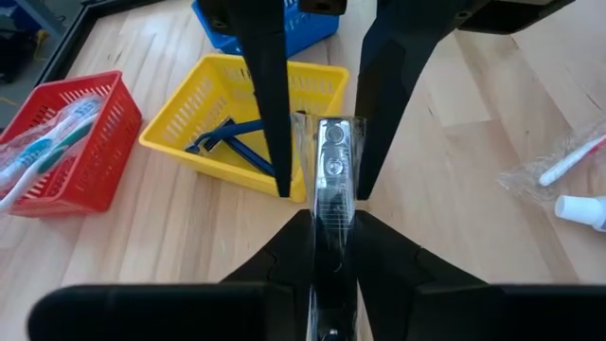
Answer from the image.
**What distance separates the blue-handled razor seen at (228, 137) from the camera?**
11.1 inches

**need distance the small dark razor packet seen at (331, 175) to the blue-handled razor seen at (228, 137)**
8.0 inches

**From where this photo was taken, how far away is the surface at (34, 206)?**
10.1 inches

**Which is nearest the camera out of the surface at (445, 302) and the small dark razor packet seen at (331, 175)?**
the surface at (445, 302)

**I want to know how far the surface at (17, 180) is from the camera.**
10.4 inches

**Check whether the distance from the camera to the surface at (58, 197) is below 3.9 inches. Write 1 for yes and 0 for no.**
0

